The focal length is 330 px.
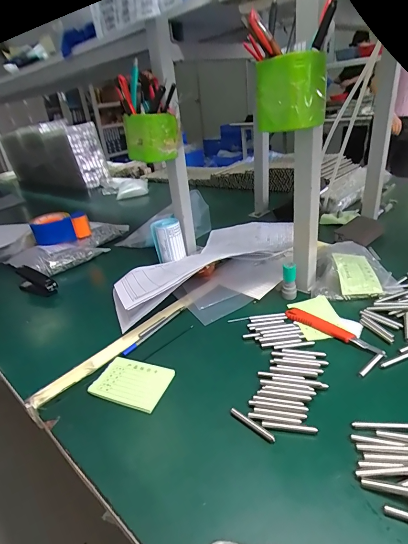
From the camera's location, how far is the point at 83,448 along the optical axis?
39.0 cm

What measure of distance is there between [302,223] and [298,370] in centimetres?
23.9

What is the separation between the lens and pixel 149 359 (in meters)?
0.49

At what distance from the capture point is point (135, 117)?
1.987 feet

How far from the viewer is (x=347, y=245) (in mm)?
708

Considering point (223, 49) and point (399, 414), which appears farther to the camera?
point (223, 49)

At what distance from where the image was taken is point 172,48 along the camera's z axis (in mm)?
622

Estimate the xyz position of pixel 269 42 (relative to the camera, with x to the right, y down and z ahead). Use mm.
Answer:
(77, -267, 385)

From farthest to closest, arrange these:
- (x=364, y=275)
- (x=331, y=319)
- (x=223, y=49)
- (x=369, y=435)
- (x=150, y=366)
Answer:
1. (x=223, y=49)
2. (x=364, y=275)
3. (x=331, y=319)
4. (x=150, y=366)
5. (x=369, y=435)

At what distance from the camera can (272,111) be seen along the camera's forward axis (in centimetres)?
41.2

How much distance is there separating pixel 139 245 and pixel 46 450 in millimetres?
1805

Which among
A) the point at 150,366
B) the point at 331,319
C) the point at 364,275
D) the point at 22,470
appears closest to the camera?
the point at 150,366

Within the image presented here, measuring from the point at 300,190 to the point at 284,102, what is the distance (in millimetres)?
150

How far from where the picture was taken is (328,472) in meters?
0.32

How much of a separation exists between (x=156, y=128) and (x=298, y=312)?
415 mm

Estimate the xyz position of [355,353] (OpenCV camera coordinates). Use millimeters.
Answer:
(207, 112, 451)

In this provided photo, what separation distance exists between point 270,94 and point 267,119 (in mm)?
28

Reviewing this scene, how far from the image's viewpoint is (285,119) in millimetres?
416

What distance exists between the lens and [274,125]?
0.43 m

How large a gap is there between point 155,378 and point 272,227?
19.63 inches

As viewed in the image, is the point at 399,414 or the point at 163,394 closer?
the point at 399,414

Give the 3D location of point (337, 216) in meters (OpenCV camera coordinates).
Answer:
(0.372, -0.154, 0.921)

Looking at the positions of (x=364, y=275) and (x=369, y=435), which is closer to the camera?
(x=369, y=435)
